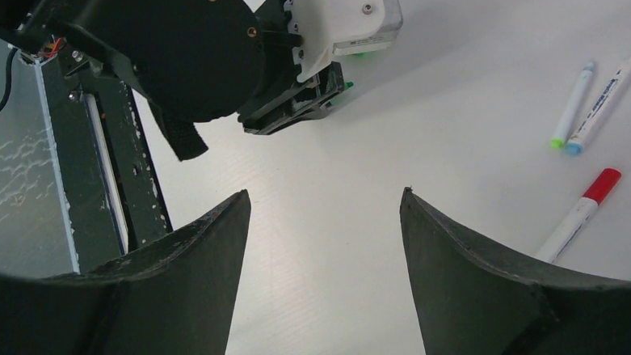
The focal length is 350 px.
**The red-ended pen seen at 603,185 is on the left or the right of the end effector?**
Right.

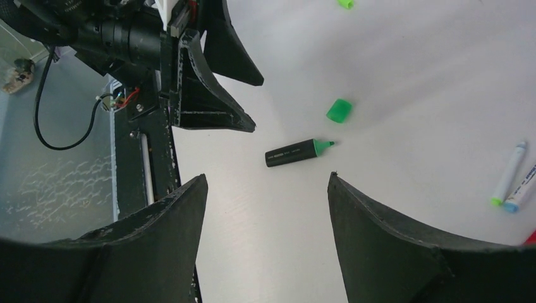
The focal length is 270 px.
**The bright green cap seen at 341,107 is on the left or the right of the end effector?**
Right.

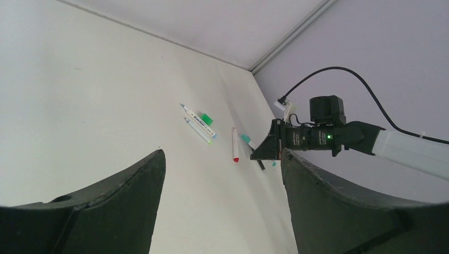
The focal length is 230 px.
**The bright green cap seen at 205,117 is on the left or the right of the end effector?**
Left.

